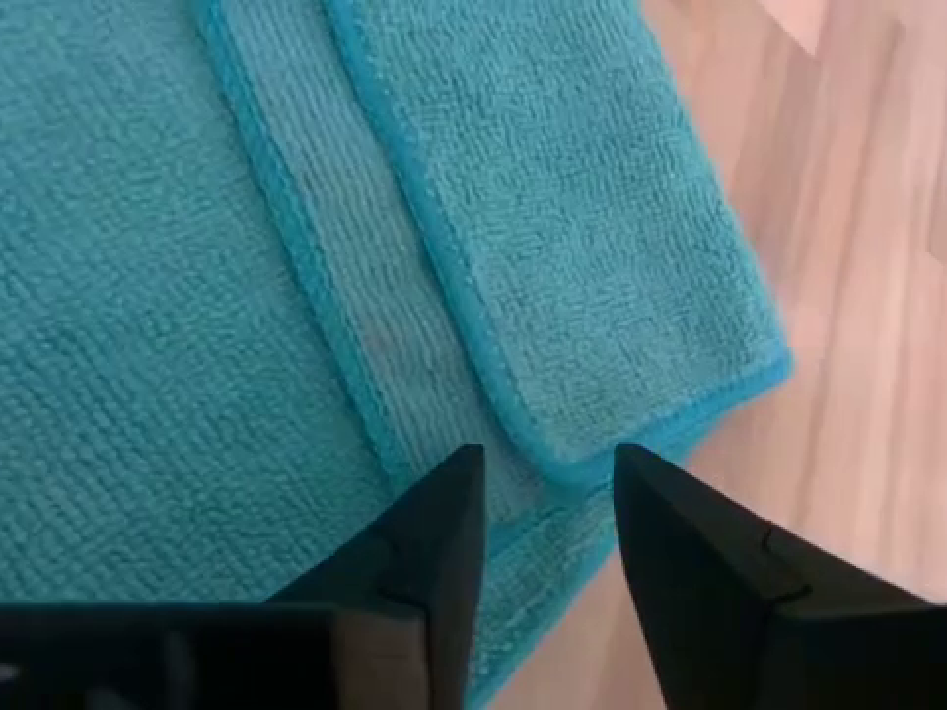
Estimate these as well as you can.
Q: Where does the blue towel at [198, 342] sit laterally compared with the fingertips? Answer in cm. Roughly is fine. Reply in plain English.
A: The horizontal offset in the image from the tool tip to the blue towel at [198, 342] is 6 centimeters left.
